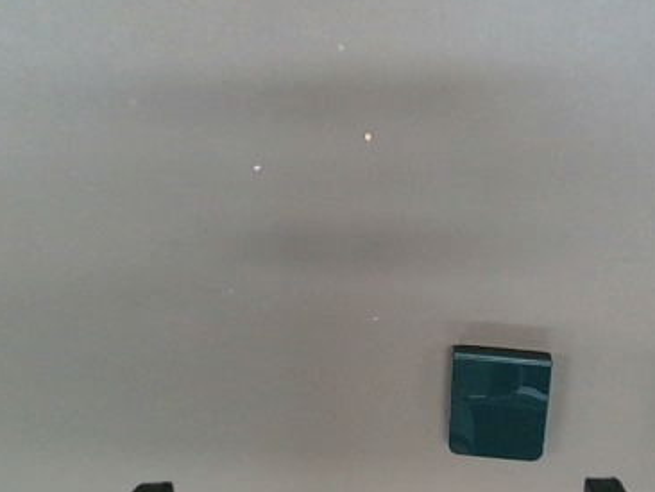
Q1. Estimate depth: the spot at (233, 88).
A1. ~485 millimeters

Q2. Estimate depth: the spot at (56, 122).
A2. ~526 millimeters

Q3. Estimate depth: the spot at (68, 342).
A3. ~583 millimeters

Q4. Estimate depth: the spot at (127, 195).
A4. ~530 millimeters

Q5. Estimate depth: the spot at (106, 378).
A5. ~584 millimeters

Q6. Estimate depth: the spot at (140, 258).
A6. ~543 millimeters

